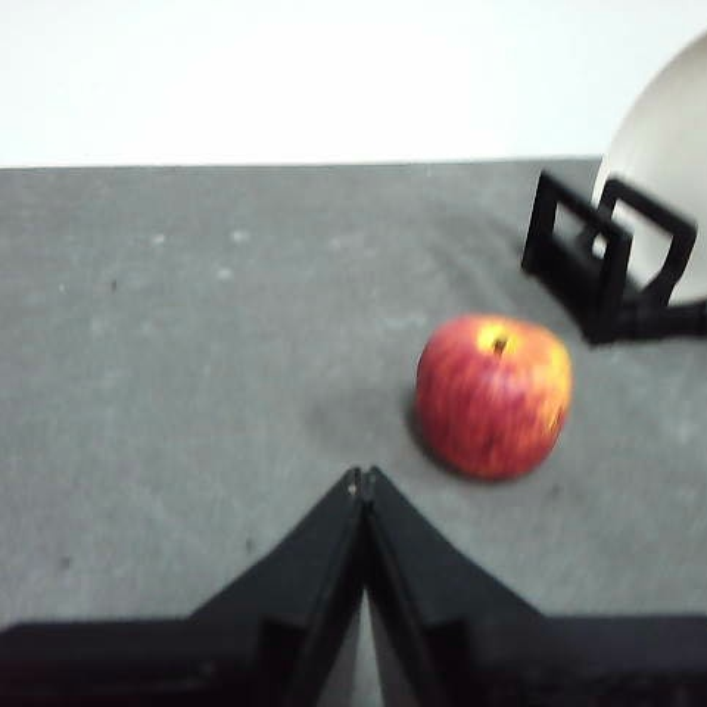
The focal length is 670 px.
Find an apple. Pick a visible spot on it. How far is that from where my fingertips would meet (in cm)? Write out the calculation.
Where the fingertips would meet: pixel (368, 515), depth ≈ 12.3 cm
Apple: pixel (494, 374), depth ≈ 29.6 cm
Ahead = object depth - fingertip depth = 29.6 - 12.3 = 17.3 cm
Right of the fingertips ≈ 5.7 cm
Down from the fingertips ≈ -2.1 cm
Total distance = √(ahead² + right² + down²) = √(17.3² + 5.7² + (-2.1)²) = 18.3 cm
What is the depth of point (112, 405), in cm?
36.1
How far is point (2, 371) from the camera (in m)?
0.380
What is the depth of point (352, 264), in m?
0.529
